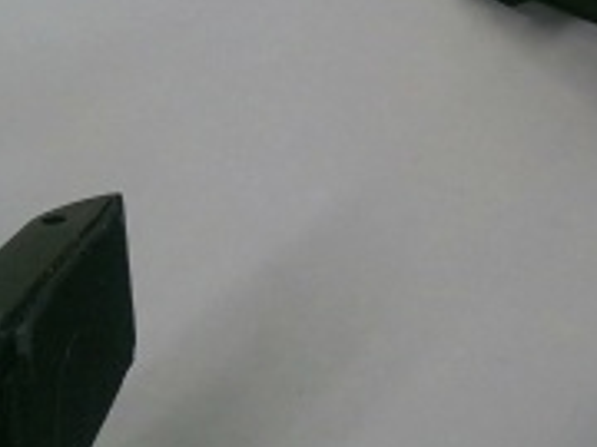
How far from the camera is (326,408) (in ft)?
0.502

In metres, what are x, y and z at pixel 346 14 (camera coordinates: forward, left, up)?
(0.220, -0.015, 0.064)

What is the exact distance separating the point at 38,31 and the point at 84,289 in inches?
4.98

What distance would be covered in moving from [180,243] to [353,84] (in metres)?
0.074

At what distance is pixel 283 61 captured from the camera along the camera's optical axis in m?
0.204

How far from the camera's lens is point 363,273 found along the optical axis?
0.173 metres

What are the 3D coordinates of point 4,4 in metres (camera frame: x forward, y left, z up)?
(0.189, 0.076, 0.057)

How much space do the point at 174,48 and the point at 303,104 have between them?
0.038m

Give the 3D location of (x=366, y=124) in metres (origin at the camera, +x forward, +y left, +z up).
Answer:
(0.199, -0.019, 0.028)

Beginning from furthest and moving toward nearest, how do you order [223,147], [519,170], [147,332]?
[519,170], [223,147], [147,332]

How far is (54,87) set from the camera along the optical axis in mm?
179

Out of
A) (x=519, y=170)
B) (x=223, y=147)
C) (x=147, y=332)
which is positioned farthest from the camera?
(x=519, y=170)

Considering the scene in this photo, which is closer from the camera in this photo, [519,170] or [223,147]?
[223,147]

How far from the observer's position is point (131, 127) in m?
0.179

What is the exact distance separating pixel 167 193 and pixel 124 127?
22mm

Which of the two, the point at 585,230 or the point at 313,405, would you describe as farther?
the point at 585,230

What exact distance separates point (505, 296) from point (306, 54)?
8.8cm

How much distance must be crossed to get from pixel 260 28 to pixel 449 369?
0.110 meters

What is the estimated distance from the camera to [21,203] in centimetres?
16.0

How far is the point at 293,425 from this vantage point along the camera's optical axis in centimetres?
14.9

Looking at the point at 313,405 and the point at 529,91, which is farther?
the point at 529,91

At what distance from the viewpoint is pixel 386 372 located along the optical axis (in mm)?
161

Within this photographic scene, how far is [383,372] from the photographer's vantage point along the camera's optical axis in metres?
0.161
